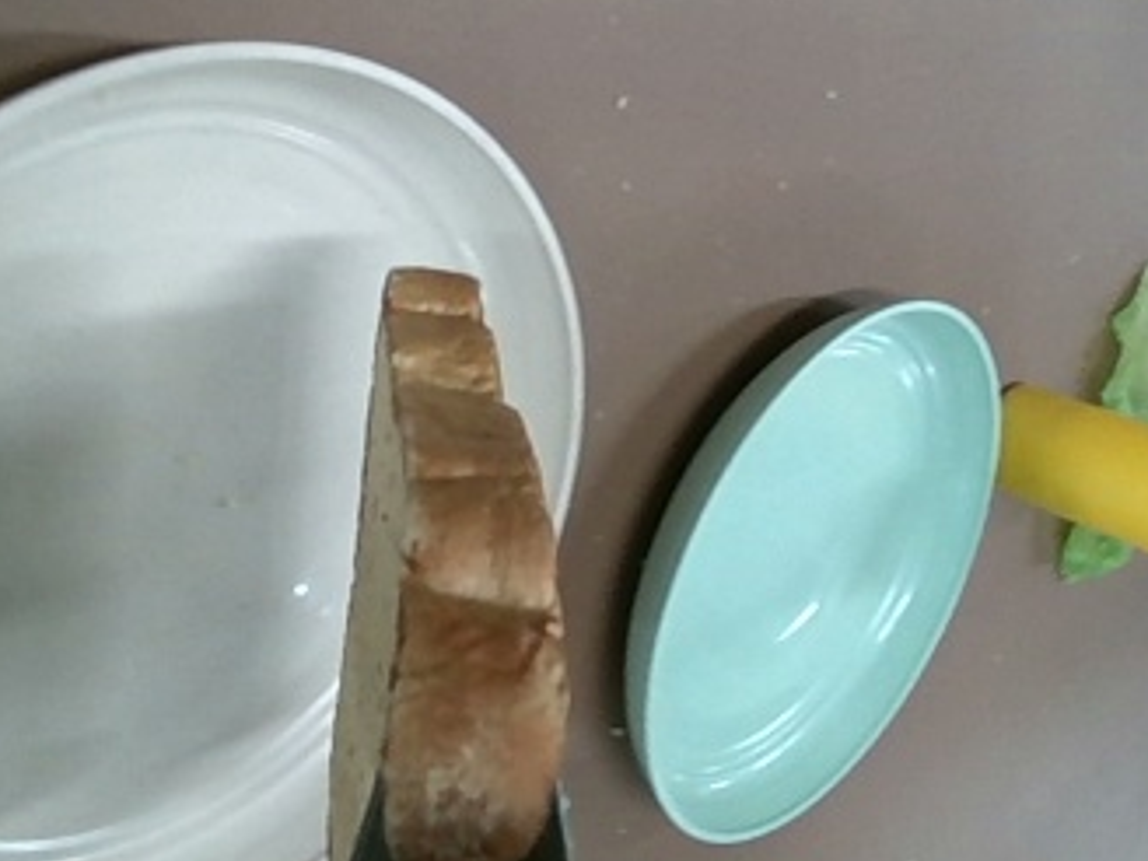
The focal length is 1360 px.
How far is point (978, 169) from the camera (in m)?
0.502
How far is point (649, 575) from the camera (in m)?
0.408
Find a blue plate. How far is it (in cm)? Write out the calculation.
Position in the image: (827, 512)
Endpoints: (678, 824), (937, 304)
Apparent span = √((937 - 678)² + (824 - 304)²) = 581 px
Actual span ≈ 19.3 cm
Depth = focal length × actual span / apparent span = 1360 × 19.3 / 581 = 45.2 cm
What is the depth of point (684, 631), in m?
0.436
